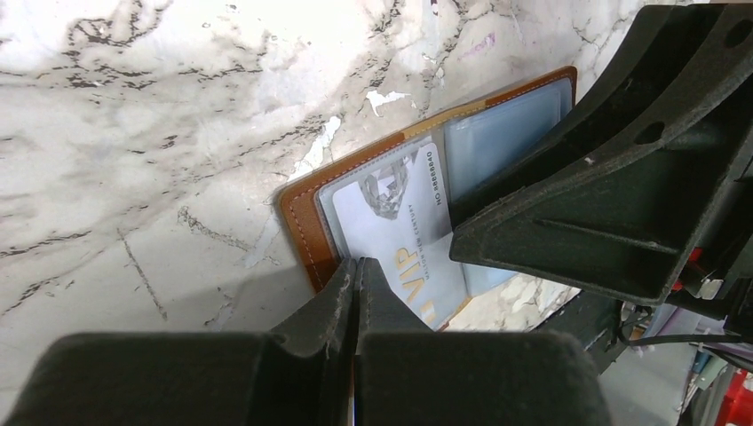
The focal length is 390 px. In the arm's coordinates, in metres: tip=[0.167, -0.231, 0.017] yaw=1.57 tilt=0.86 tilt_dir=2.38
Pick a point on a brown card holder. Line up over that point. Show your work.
Brown card holder: pixel (320, 259)
Where the gripper would land: (349, 259)
Error right in the image ≈ -0.016 m
Error up in the image ≈ 0.005 m
Image right, in the arm's axes = (cos(yaw), sin(yaw)) = (cos(1.57), sin(1.57)) = (0.001, 1.000)
Image up, in the arm's axes = (-sin(yaw), cos(yaw)) = (-1.000, 0.001)
Move = error right × image right + error up × image up = -0.016 × (0.001, 1.000) + 0.005 × (-1.000, 0.001) = (-0.005, -0.016) m
Goal = tip + move = (0.167, -0.231) + (-0.005, -0.016) = (0.162, -0.247) m
Length of the move = √((-0.005)² + (-0.016)²) = 0.017 m
Lined up before the move (within 0.02 m)? 0.017 < 0.02, so yes
